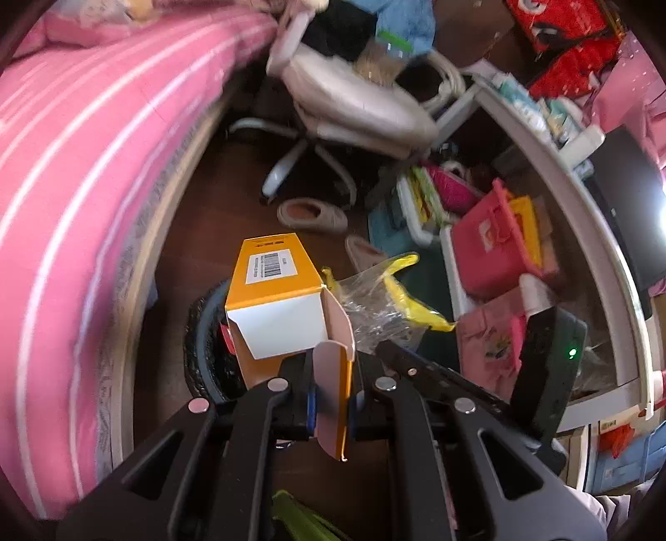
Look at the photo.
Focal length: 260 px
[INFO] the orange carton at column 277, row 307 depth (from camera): 101 millimeters
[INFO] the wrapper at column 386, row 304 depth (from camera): 201 millimeters
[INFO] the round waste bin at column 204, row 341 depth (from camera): 287 millimeters
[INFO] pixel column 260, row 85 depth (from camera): 915 millimeters
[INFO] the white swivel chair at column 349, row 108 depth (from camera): 476 millimeters
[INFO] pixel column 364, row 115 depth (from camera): 500 millimeters
